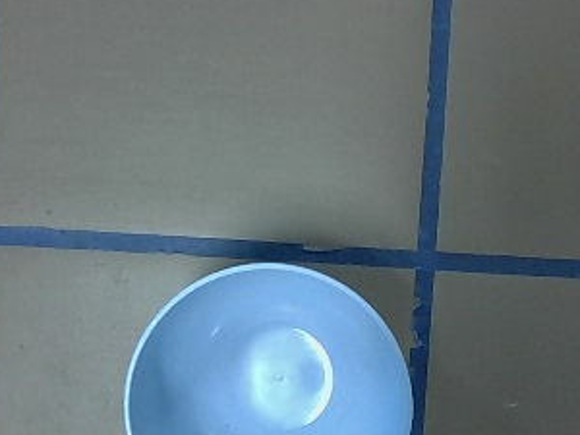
What is the distance between the camera and the spot at (x=153, y=219), in inches?
Maybe 19.0 in.
What is the distance between the camera and the spot at (x=192, y=58), in inches?
Maybe 18.6 in.
What is the distance between the camera and the spot at (x=374, y=111), in inches?
Maybe 18.2 in.
What is the distance between the camera and the spot at (x=176, y=157), in inches?
Maybe 18.8 in.
What is the distance between the camera and the spot at (x=254, y=428), in inches?
Maybe 18.8 in.
